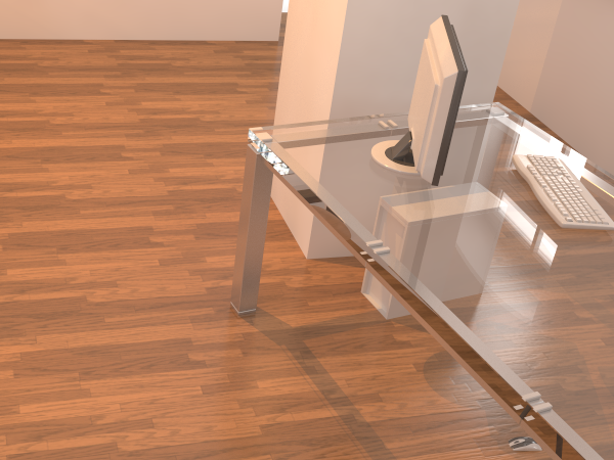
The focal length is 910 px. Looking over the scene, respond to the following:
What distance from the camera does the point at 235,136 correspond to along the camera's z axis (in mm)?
4827

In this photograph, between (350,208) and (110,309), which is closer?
(350,208)

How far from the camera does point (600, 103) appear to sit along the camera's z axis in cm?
503

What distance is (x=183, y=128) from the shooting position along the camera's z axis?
15.9 feet

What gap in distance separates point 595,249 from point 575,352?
55cm

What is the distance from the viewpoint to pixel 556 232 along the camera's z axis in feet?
9.09

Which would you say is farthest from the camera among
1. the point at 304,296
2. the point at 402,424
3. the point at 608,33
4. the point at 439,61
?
the point at 608,33

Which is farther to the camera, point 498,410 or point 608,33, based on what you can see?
point 608,33

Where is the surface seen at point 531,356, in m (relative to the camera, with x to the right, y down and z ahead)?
(0.54, 0.31, 2.21)

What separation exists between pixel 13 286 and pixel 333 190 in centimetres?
139

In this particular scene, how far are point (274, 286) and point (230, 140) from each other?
1347 mm

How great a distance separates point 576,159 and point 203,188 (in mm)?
1770

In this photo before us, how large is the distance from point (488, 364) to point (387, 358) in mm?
1207

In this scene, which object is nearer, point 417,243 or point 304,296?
point 417,243

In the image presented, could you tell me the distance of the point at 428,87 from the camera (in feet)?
9.36

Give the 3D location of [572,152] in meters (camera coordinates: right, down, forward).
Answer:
(0.94, -0.27, 3.30)

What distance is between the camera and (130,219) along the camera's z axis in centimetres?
396

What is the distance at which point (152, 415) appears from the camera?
9.57 feet

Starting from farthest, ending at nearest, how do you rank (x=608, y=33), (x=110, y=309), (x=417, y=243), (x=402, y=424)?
(x=608, y=33) → (x=110, y=309) → (x=402, y=424) → (x=417, y=243)

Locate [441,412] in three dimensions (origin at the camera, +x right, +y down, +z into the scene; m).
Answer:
(0.46, 0.63, 3.13)

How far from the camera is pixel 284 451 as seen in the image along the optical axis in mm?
2860

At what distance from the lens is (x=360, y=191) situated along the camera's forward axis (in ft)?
9.30

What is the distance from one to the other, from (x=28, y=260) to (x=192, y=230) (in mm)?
727
